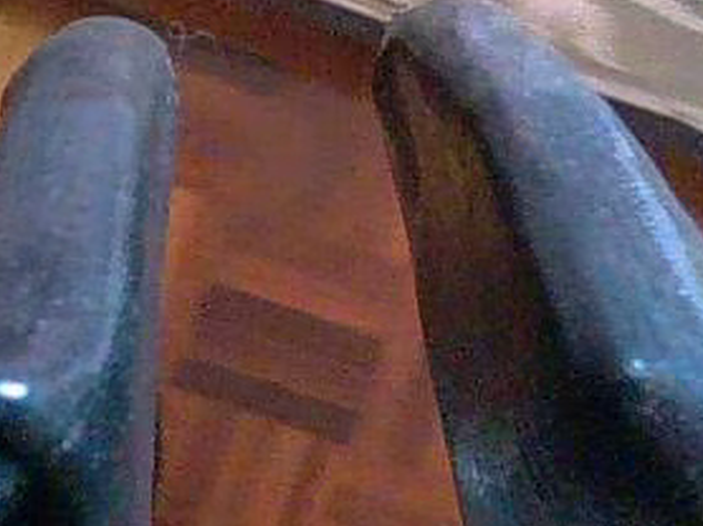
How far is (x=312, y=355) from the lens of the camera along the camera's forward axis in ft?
2.353

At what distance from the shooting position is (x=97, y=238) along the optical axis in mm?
61

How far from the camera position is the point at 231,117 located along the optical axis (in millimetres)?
683

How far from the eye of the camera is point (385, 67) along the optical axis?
0.098 m

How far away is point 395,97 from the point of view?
0.096 meters

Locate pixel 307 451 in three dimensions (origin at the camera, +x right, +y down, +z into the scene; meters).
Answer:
(-0.033, 0.129, 0.727)

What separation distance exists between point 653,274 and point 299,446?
67.7 centimetres

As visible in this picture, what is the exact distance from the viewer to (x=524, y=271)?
6.6 cm

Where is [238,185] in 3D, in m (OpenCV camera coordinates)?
(-0.079, -0.053, 0.692)

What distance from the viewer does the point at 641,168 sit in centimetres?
7.0

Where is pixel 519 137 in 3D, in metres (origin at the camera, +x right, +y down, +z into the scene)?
(0.011, -0.009, 0.070)

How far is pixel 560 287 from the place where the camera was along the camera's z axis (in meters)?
0.063

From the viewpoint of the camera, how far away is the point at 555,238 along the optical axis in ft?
0.211
